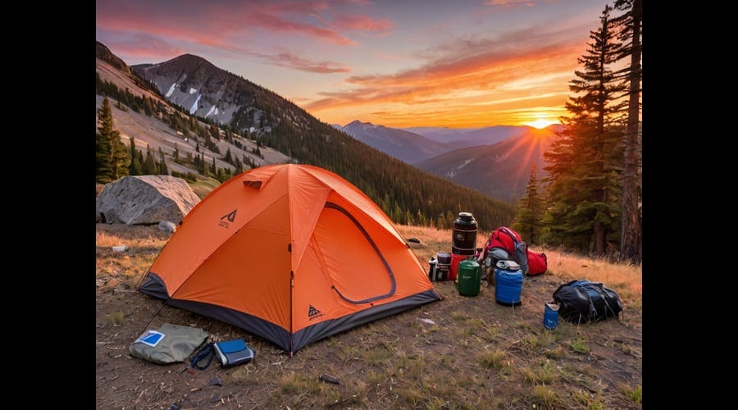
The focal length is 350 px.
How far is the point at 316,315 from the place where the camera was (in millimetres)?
5734

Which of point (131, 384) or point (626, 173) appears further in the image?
point (626, 173)

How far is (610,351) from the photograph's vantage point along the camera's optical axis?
563 cm

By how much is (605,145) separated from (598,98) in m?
3.18

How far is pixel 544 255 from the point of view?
962 cm

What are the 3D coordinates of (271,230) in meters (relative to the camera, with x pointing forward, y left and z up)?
(6.03, 1.66, -0.43)

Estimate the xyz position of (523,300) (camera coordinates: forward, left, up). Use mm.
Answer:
(7629, -3351, -2071)

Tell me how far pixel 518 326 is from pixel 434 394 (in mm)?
2696

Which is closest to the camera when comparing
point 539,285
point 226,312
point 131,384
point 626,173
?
point 131,384

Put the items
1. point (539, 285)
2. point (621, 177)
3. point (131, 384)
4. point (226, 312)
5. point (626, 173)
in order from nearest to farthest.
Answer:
point (131, 384)
point (226, 312)
point (539, 285)
point (626, 173)
point (621, 177)

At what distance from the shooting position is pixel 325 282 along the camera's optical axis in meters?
6.05

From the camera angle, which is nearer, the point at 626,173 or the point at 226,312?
the point at 226,312

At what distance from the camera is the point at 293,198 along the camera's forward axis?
626cm

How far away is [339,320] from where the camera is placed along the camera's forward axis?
591cm

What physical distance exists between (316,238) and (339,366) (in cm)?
217

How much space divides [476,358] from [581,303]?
2.70 metres

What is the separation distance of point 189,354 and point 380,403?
296 centimetres

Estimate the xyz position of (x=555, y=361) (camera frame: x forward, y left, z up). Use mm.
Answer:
(5289, -2804, -2348)

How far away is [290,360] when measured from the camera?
516 centimetres

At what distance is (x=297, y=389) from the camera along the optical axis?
14.8 feet

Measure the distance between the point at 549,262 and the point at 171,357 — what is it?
1018cm

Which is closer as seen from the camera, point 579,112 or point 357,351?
point 357,351

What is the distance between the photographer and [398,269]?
7.05 meters
